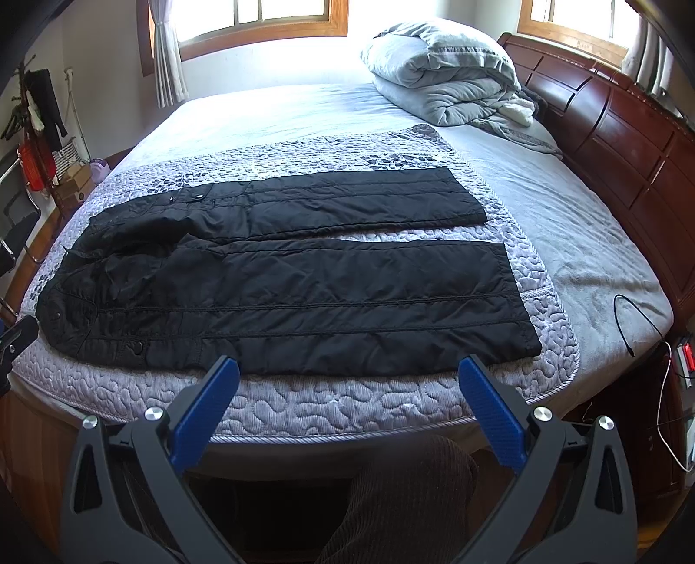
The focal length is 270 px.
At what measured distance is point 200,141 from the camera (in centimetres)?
76.7

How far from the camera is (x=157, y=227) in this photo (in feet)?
1.28

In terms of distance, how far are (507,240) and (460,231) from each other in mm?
97

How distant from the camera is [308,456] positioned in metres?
0.27

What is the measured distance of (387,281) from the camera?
366 millimetres

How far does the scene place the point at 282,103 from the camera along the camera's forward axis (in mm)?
1008

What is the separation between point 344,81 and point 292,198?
5.726 feet

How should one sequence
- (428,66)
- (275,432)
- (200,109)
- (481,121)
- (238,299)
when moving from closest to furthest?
(275,432) → (238,299) → (428,66) → (481,121) → (200,109)

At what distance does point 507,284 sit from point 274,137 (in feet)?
2.58

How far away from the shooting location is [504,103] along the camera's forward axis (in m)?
0.80

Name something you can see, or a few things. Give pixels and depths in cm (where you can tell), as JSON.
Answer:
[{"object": "purple quilted cover", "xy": [348, 404], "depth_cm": 27.8}, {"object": "cable", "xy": [617, 318]}, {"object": "headboard", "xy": [617, 130]}]

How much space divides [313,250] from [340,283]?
7.0 centimetres

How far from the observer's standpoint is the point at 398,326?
0.33 meters

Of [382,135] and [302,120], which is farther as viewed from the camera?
[302,120]

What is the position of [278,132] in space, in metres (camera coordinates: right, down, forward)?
(-0.238, -0.522, 0.779)

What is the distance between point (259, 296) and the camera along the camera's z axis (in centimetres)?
34.8

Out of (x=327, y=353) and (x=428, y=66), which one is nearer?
(x=327, y=353)

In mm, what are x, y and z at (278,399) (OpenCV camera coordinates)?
(-80, 128, 279)
